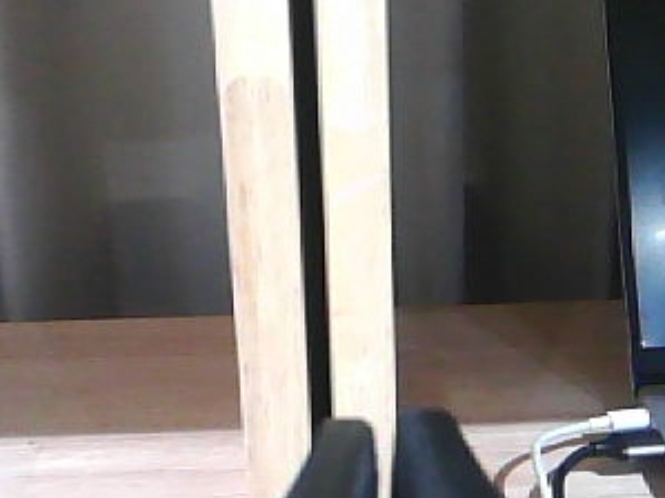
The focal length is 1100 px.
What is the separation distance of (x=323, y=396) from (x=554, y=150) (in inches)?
16.69

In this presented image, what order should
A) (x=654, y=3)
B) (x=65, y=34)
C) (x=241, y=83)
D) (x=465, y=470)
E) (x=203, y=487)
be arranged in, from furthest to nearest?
(x=65, y=34)
(x=654, y=3)
(x=203, y=487)
(x=241, y=83)
(x=465, y=470)

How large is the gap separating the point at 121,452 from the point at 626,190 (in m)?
0.240

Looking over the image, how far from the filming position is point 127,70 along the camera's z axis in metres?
0.641

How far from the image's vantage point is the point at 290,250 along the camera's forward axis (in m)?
0.235

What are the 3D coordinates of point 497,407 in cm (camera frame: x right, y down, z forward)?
(7.1, 6.9, 47.5)

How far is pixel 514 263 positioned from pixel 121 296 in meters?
0.239

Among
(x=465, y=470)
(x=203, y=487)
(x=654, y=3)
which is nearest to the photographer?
(x=465, y=470)

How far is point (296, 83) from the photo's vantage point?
0.732 feet

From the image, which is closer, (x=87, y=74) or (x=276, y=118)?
(x=276, y=118)

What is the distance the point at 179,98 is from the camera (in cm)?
64.2

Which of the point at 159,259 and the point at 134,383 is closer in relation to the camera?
the point at 134,383

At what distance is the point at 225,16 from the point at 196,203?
43.8 cm

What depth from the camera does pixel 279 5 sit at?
0.221 m

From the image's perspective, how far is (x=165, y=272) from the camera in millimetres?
668

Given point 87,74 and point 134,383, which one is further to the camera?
point 87,74

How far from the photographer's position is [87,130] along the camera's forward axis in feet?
2.127

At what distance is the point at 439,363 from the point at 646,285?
11.1cm

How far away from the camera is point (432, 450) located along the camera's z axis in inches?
3.94

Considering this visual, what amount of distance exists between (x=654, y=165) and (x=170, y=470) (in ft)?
0.789

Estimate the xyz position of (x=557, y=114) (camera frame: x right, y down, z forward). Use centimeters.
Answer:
(13.0, -7.8, 62.9)

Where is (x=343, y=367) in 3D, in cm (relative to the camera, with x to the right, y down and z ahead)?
(0.2, 2.6, 24.0)

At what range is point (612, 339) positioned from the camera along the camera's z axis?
541 millimetres
